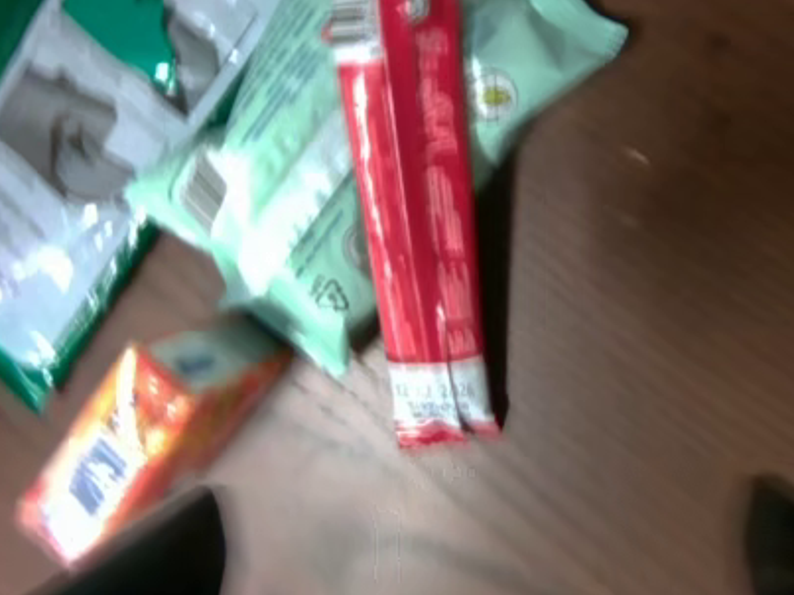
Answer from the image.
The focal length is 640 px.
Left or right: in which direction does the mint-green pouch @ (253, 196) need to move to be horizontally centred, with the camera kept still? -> right
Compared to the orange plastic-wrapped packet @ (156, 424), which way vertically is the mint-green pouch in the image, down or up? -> up
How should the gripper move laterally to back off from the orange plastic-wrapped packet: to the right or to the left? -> right
